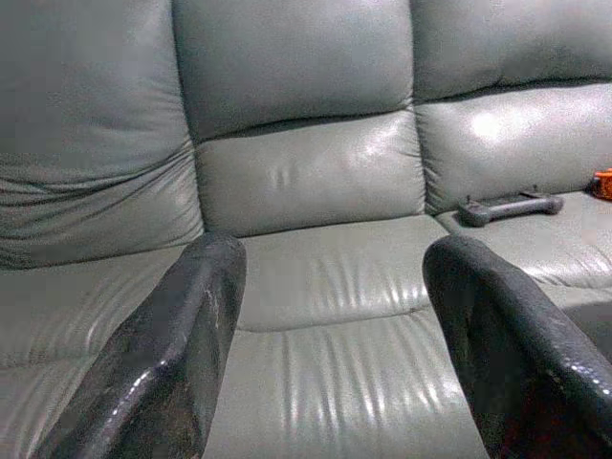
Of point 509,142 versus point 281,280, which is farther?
point 509,142

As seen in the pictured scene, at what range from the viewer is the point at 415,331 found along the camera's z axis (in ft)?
1.894

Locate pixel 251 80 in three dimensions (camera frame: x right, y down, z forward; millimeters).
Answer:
(-127, -319, 845)

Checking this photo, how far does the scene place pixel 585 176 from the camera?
929 millimetres

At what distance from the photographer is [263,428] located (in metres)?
0.481

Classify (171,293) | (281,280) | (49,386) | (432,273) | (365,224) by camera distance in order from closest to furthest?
(171,293) < (432,273) < (49,386) < (281,280) < (365,224)

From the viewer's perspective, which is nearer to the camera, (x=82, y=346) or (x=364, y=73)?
(x=82, y=346)

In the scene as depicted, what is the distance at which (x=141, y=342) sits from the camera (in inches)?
2.38

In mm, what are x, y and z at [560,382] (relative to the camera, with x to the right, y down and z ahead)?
(36, 22, 56)

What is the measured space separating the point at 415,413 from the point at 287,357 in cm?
18.6

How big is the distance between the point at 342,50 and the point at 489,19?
0.331 m

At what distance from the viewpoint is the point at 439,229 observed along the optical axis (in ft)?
2.822

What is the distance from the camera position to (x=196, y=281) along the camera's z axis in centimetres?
7.4

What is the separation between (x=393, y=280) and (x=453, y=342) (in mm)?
613

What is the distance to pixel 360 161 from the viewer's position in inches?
34.99

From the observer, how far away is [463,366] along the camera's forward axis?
0.081 meters

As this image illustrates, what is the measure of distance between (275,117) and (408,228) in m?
0.392

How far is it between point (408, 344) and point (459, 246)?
0.501 meters

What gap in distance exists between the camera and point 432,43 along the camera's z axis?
2.875ft

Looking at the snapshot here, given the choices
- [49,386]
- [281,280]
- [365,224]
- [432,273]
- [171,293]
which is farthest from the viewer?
[365,224]

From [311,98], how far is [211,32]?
0.808 ft

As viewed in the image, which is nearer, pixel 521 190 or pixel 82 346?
pixel 82 346

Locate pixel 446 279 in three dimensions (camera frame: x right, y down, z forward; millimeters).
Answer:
(32, 12, 93)
